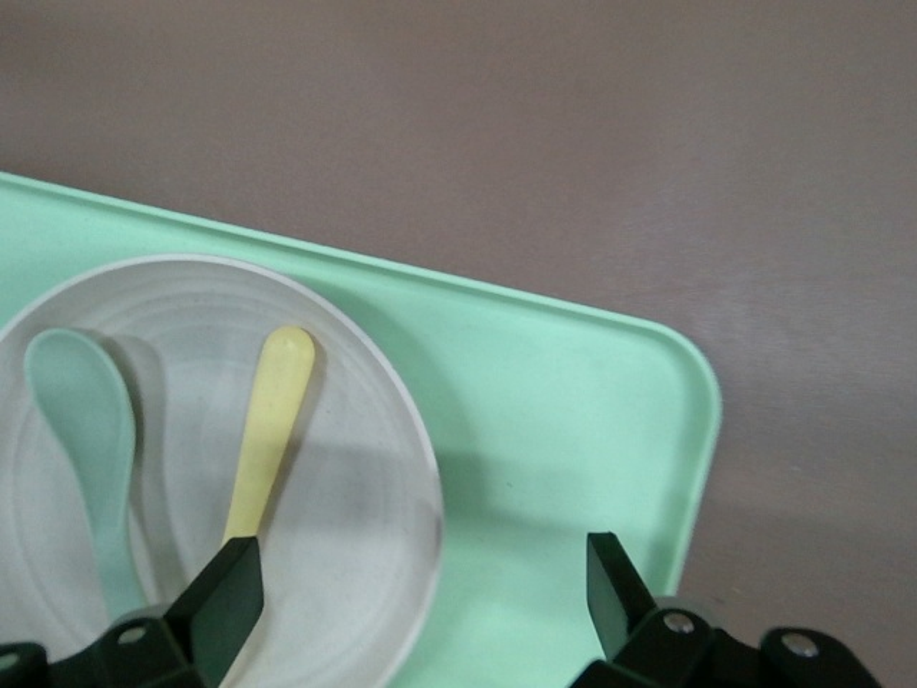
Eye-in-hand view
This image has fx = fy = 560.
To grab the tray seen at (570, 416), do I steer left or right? right
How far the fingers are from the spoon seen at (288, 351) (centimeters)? 9.5 cm
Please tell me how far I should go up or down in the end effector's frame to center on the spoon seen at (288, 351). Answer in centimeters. up: 5.1 cm
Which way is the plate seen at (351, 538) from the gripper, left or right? left
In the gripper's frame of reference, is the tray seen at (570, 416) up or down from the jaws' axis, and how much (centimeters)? up: 2.4 cm
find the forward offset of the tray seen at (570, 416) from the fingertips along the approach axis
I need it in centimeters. 6.3 cm
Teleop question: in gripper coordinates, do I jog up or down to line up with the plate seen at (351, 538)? down
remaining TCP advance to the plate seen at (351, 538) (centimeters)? 6.4 cm
